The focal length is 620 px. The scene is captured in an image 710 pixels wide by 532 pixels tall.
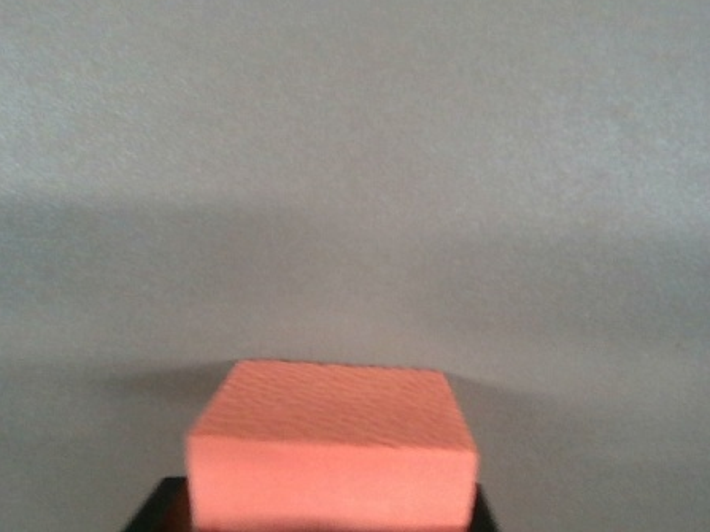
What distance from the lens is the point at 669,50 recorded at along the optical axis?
0.547 feet

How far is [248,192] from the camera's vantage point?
0.567ft

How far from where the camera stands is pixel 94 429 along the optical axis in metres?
0.180

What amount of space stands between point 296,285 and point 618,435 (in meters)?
0.104

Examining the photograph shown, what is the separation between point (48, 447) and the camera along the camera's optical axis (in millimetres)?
181

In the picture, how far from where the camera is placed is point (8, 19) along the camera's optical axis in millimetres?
170

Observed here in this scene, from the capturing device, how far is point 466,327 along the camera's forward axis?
0.574 feet

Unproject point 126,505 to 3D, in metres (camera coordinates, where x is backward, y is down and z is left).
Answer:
(-0.182, 0.073, 0.069)

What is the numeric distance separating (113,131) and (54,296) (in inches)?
1.98

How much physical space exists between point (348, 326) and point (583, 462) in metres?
0.080

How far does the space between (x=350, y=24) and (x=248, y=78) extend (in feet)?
0.101

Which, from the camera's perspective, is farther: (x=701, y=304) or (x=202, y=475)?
(x=701, y=304)

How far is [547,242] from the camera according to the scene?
0.172m

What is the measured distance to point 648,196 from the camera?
0.170 m

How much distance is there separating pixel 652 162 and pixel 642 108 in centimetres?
1.5

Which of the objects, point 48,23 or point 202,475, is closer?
point 202,475

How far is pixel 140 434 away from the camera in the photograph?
0.591ft

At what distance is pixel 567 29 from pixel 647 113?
0.031 meters

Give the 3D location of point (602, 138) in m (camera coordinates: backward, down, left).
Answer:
(-0.169, -0.035, -0.068)

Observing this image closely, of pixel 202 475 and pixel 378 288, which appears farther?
pixel 378 288

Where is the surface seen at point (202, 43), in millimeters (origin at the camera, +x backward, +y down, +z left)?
(-169, -60, 41)
